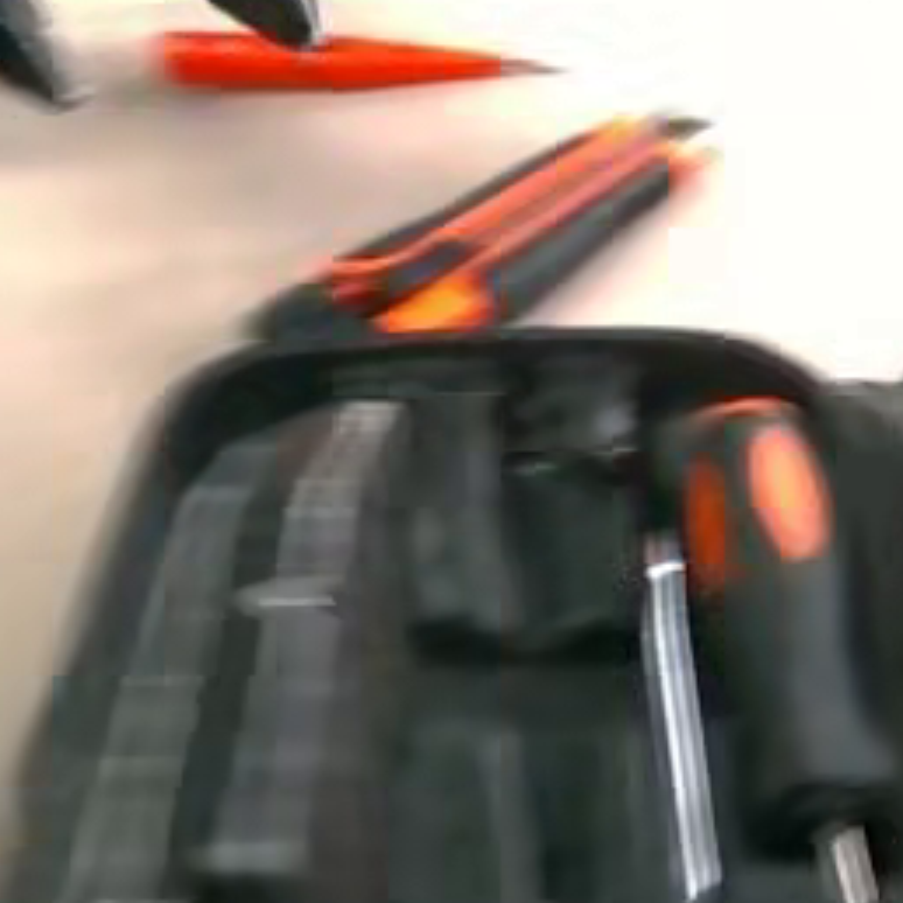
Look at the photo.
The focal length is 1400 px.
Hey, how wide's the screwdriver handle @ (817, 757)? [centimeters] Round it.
2 cm

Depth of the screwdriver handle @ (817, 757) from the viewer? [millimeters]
199 mm

